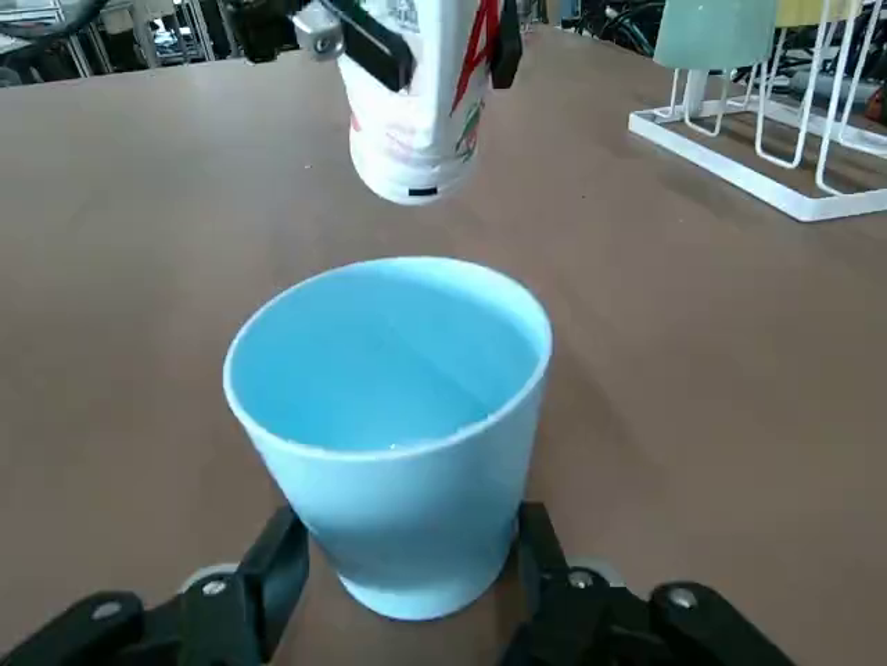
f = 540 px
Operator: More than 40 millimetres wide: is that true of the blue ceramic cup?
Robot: yes
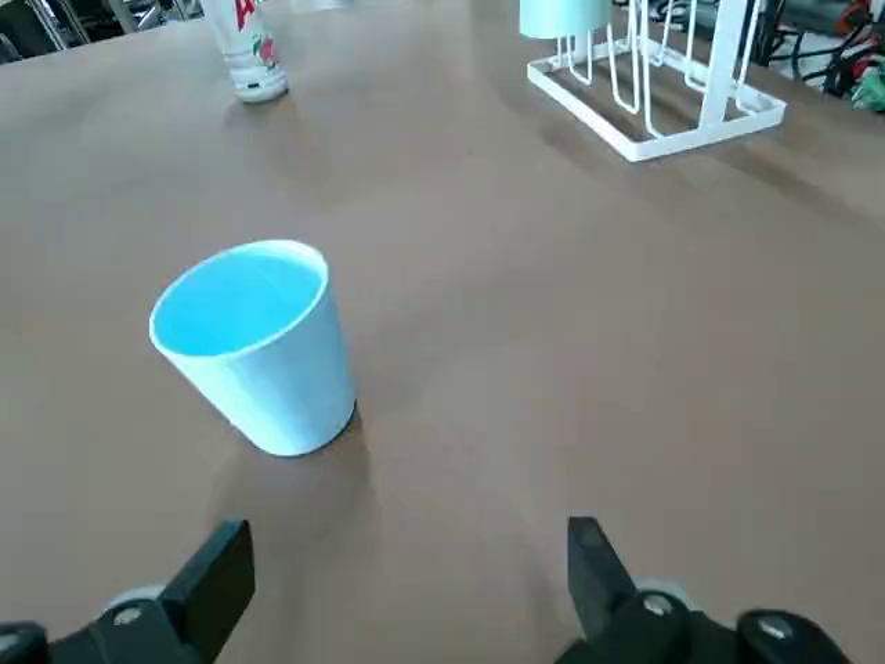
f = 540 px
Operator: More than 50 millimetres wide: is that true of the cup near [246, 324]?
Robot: yes
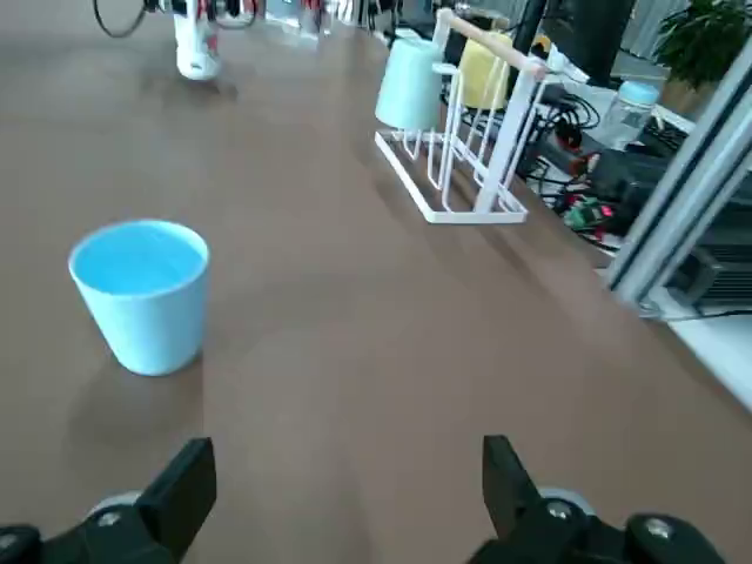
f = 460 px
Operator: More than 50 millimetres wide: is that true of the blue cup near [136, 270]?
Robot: yes
